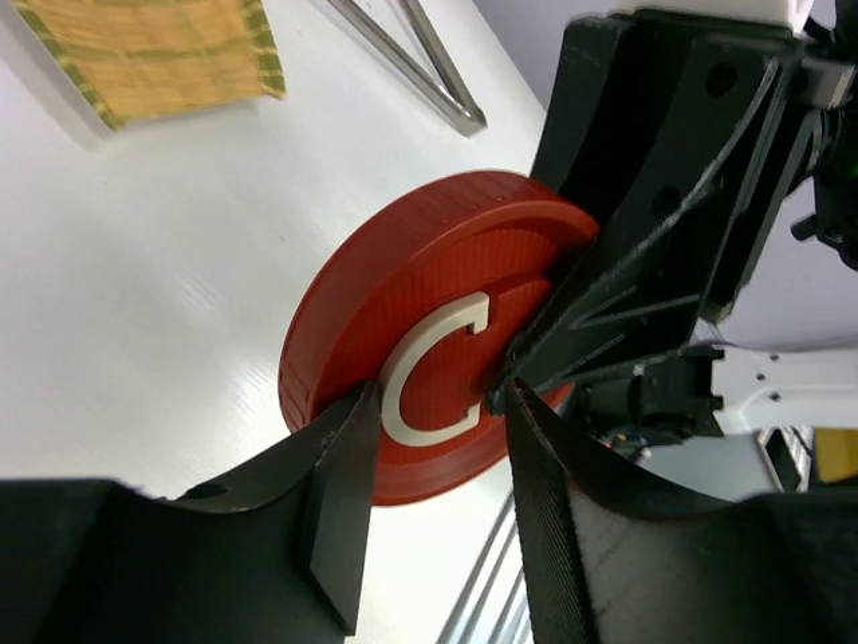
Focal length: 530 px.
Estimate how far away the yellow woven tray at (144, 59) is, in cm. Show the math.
Actual size ≈ 13.6 cm
Edges: (60, 64), (279, 64)
Size in the image = 279 - 60 = 219 px
Distance from the camera = focal length * actual size / size in the image = 530 * 13.6 / 219 = 32.9 cm
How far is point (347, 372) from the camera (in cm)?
13.0
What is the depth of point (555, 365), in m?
0.171
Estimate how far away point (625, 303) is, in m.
0.170
